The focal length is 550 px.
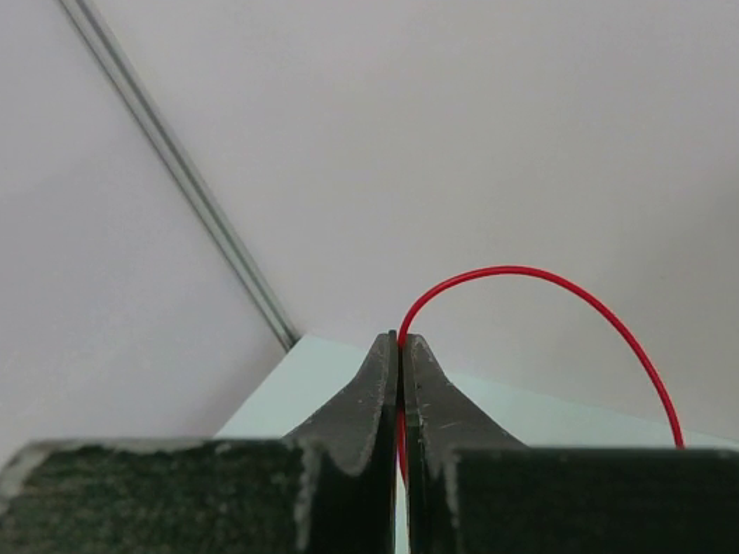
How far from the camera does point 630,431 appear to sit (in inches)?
24.28

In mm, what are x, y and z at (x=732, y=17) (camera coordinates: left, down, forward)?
(-221, -159, 319)

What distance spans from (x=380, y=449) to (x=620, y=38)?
38.5 cm

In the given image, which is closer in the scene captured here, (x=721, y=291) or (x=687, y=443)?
(x=721, y=291)

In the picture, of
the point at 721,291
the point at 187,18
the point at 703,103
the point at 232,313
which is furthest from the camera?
the point at 232,313

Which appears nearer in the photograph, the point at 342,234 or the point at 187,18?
the point at 187,18

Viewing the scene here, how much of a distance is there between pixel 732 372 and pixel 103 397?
79.0cm

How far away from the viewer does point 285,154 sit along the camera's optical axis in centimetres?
67.3

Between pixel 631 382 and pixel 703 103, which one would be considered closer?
pixel 703 103

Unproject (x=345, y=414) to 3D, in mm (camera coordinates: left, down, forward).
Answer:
(4, 22, 90)

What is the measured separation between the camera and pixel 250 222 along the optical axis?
0.840 metres

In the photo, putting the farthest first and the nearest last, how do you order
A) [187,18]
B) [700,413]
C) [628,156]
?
[187,18] → [700,413] → [628,156]

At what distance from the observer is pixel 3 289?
2.255 feet

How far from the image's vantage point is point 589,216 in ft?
1.563

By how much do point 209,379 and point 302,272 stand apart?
0.824 feet

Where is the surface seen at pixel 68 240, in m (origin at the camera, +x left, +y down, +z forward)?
(0.395, -0.049, 0.735)

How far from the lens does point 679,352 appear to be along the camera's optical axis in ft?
1.707

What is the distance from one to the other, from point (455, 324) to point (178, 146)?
47.0cm

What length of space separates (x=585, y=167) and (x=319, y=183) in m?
0.333

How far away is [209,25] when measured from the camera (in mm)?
594

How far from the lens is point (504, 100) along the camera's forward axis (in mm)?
449

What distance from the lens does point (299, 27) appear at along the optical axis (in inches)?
20.65

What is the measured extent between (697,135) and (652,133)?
3.0 cm
